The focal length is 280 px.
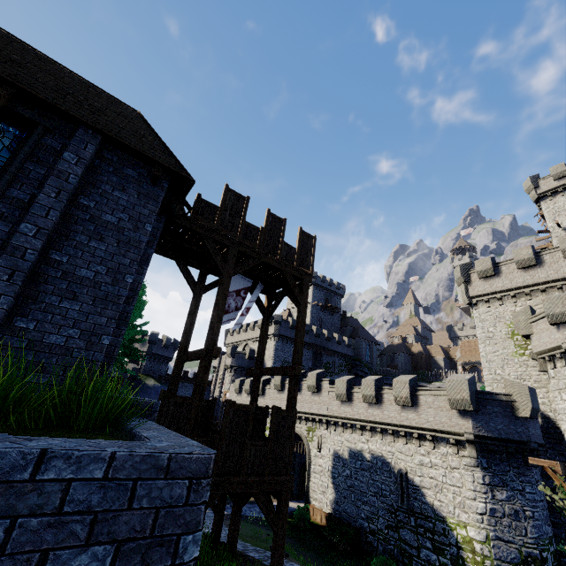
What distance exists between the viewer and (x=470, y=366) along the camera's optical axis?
59.9 metres

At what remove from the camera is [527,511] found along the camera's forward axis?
15.8 m

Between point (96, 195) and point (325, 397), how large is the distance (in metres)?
25.9

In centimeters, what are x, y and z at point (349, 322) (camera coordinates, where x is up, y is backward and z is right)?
(-940, -6756, 1594)

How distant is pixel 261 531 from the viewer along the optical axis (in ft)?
58.2

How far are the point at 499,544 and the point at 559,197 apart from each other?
121 ft

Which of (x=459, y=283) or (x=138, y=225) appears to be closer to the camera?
(x=138, y=225)

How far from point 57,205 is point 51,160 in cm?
123

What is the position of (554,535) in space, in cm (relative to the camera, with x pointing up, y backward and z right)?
(-1500, -1681, 1610)

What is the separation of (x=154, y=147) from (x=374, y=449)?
24621 mm

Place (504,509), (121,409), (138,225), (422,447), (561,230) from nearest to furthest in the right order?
(121,409) < (138,225) < (504,509) < (422,447) < (561,230)

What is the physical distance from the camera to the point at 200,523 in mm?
2375

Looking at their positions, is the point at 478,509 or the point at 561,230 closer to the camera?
the point at 478,509

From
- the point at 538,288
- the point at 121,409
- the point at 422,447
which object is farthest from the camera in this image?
the point at 538,288

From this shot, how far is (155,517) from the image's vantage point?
218cm

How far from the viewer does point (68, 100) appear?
7031 millimetres

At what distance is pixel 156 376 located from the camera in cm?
4834

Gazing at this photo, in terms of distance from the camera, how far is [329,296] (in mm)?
69125

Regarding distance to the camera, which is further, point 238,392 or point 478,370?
point 478,370

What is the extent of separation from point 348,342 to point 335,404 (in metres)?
34.3

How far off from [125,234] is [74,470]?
243 inches

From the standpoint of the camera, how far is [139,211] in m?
7.41

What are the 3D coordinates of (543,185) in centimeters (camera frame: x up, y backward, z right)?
(1203, -3484, 3207)
